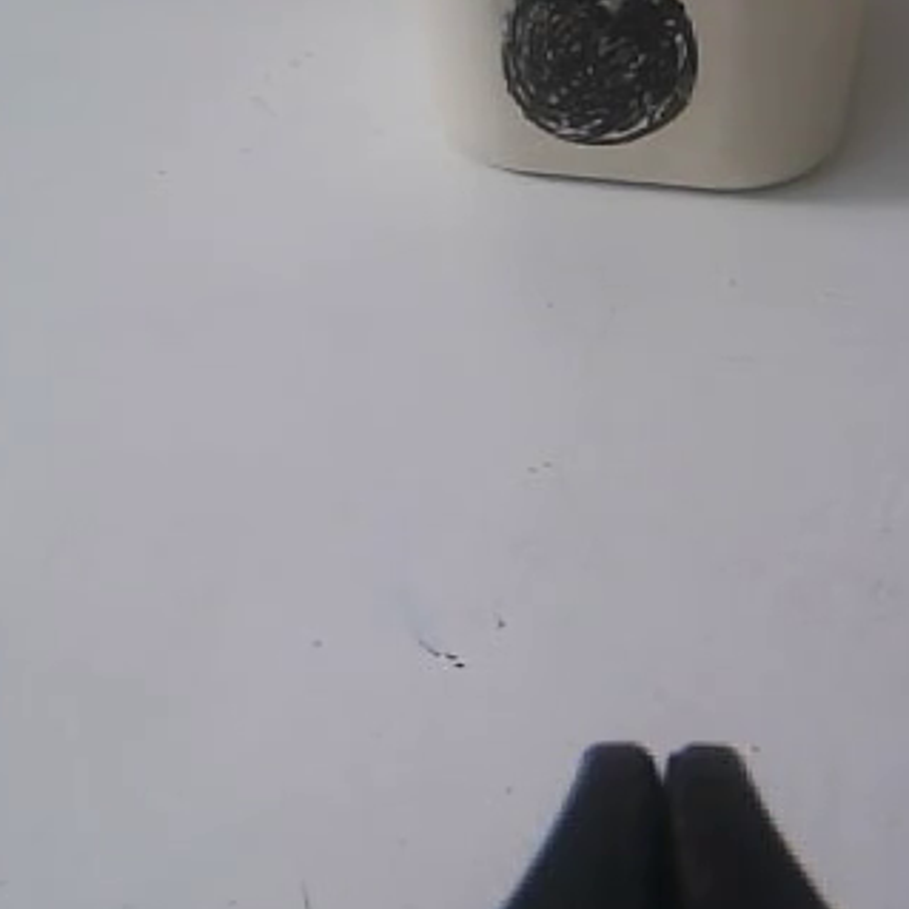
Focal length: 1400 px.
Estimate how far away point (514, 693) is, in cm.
31.8
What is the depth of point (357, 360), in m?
0.423
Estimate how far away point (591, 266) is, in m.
0.468
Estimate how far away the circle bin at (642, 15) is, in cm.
47.6
